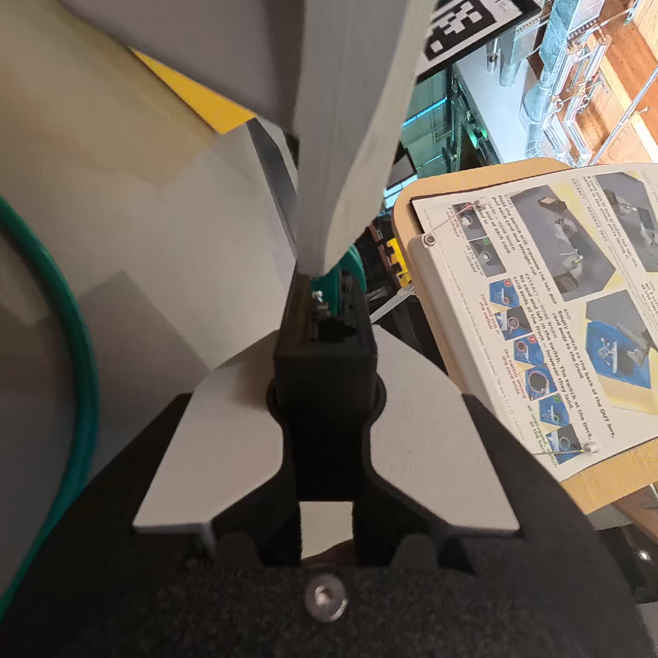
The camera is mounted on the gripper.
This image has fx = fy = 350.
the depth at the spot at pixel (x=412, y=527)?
6.3 centimetres.
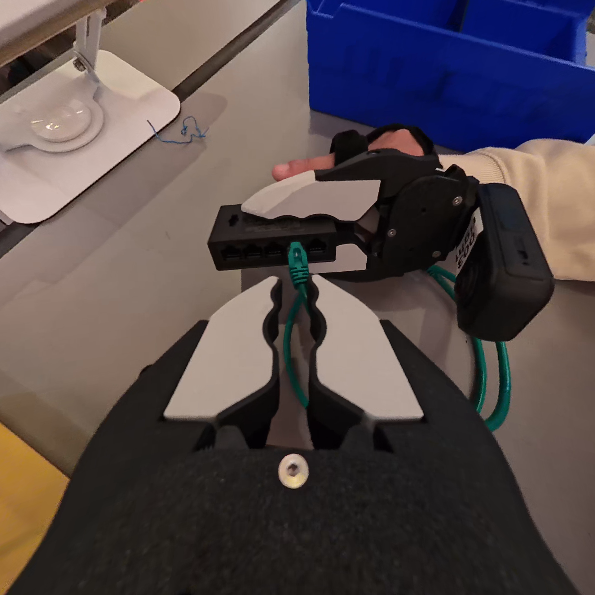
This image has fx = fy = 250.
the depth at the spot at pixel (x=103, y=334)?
22.7 centimetres.
